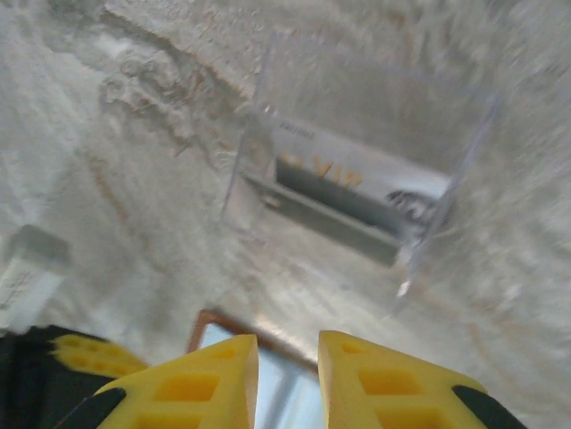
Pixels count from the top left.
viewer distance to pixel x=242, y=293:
24.6 cm
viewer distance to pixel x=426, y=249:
20.0 cm
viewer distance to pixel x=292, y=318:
23.3 cm
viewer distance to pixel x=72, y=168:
30.7 cm
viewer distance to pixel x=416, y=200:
16.1 cm
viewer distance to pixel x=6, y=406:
16.7 cm
